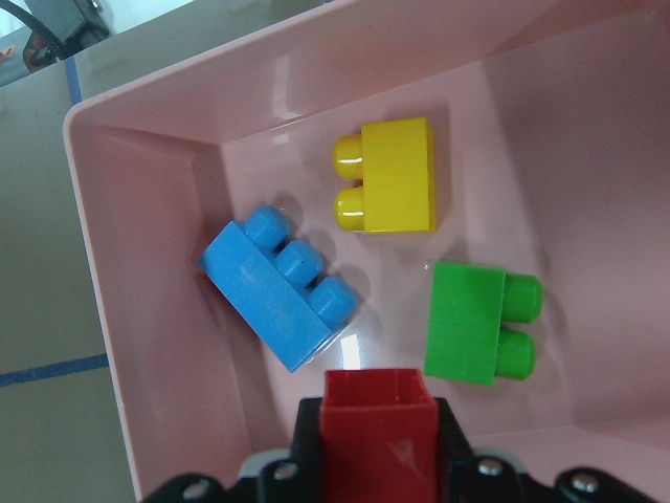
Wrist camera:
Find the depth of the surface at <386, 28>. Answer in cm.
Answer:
I'd say 22.8 cm.
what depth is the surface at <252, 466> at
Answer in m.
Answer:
Its depth is about 0.115 m.
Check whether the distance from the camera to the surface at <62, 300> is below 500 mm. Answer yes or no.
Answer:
Yes.
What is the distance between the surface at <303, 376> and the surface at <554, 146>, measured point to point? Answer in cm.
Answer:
Close to 21.2 cm.
